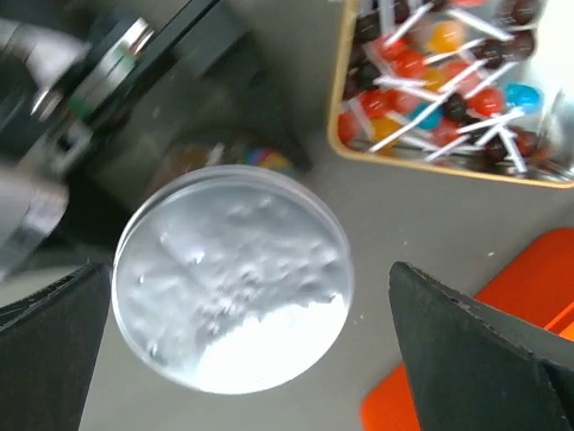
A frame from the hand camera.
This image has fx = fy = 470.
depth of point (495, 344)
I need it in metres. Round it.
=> 0.09 metres
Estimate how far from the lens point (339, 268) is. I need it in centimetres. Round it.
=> 16 centimetres
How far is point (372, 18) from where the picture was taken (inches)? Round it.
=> 8 inches
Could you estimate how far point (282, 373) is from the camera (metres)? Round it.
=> 0.18 metres
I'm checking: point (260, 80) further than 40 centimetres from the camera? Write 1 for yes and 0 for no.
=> 0
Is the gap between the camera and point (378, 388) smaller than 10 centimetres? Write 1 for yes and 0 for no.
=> 0
